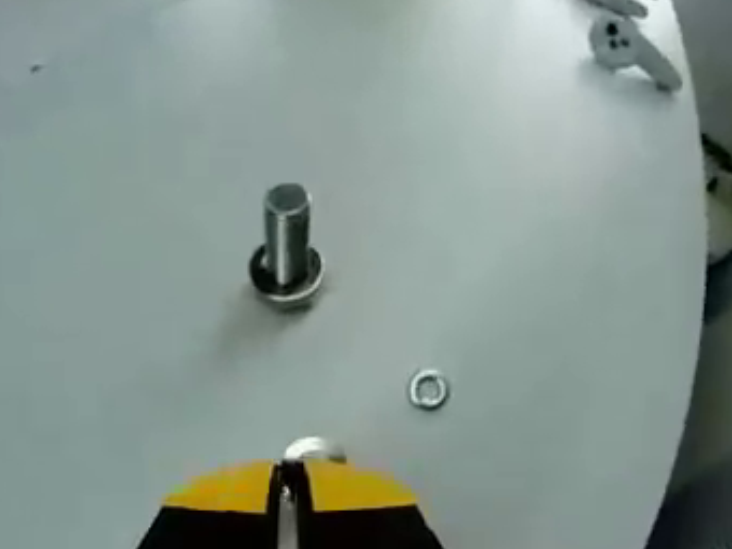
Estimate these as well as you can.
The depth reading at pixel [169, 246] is 24 centimeters.
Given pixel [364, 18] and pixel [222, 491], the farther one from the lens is pixel [364, 18].
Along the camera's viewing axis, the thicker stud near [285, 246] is 19 centimeters out.
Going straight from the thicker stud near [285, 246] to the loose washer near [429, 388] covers 10 centimeters.
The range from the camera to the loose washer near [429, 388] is 21 centimeters.
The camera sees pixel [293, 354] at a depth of 21 centimeters.
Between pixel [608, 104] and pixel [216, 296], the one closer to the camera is pixel [216, 296].
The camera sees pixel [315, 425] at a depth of 20 centimeters.
